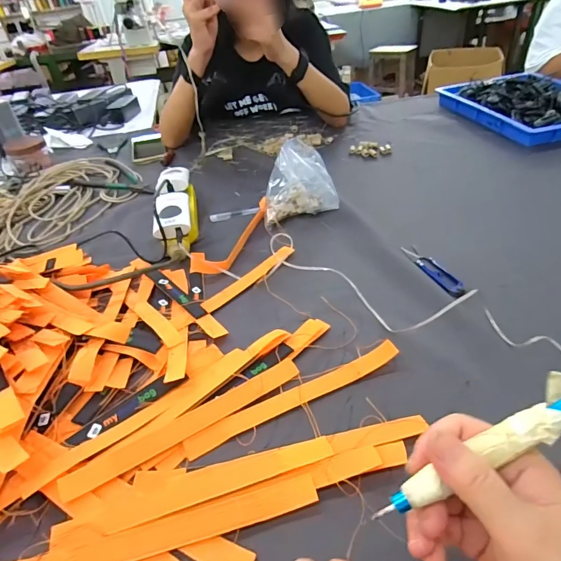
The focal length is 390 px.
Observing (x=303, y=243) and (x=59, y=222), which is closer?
(x=303, y=243)

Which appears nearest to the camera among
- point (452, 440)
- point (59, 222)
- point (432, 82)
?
point (452, 440)

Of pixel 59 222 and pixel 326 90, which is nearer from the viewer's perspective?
pixel 59 222

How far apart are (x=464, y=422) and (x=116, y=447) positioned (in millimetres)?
286

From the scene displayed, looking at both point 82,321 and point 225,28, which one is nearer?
point 82,321

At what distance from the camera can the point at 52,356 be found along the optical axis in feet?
1.329

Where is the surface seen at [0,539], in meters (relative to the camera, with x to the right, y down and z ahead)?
(-0.217, 0.201, 0.306)

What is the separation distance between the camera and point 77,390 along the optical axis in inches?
15.71

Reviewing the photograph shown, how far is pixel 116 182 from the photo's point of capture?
2.637 ft

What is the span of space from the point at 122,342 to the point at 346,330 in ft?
0.821

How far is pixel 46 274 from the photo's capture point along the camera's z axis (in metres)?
0.511

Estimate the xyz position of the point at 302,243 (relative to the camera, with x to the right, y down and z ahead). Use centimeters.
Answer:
(3.3, -5.6, 59.9)

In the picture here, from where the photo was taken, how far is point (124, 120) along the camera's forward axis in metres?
1.168

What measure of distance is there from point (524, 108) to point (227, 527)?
950 mm

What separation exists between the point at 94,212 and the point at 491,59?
8.416 feet

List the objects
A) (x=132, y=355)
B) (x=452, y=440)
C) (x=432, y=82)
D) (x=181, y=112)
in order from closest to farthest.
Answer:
1. (x=452, y=440)
2. (x=132, y=355)
3. (x=181, y=112)
4. (x=432, y=82)

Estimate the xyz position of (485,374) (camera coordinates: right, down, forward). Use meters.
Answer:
(0.201, 0.092, 0.387)

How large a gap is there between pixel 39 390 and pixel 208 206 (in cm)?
42.5

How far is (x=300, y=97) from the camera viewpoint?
0.852m

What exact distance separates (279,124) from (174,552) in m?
0.907

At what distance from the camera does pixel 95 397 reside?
0.399 meters

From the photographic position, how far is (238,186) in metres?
0.759

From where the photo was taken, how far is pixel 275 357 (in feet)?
1.363
